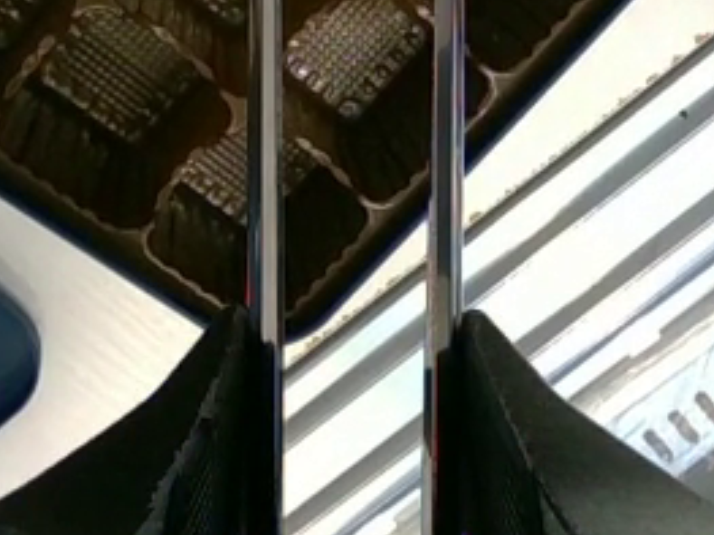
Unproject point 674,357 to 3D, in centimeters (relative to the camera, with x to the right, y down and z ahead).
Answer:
(10.7, 3.0, 35.9)

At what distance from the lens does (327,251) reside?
0.27 m

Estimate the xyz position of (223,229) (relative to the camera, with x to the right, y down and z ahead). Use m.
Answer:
(-0.036, -0.010, 0.288)

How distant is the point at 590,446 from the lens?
0.10 meters

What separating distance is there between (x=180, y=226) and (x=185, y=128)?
0.03 m

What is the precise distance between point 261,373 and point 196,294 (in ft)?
0.45

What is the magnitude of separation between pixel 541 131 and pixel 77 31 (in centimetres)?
13.5

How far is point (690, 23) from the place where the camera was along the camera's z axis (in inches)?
12.05

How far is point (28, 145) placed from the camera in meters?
0.25

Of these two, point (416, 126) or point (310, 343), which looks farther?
point (310, 343)

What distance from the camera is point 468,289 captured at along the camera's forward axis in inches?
13.20

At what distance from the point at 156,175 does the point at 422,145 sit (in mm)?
68

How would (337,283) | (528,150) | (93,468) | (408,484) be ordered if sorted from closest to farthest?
(93,468) < (337,283) < (528,150) < (408,484)

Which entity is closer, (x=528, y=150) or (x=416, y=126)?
(x=416, y=126)

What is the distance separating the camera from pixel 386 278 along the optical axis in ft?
1.08

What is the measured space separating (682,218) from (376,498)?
0.452ft

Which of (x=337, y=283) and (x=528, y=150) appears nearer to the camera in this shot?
(x=337, y=283)

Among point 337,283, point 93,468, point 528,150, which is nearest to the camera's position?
point 93,468

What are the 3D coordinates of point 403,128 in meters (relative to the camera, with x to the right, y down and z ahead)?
(0.012, -0.036, 0.272)

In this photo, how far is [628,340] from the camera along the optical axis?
353mm

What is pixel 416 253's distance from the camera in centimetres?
32.7

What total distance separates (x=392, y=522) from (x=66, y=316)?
0.438 feet

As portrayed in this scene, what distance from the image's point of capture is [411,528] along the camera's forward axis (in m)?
0.37
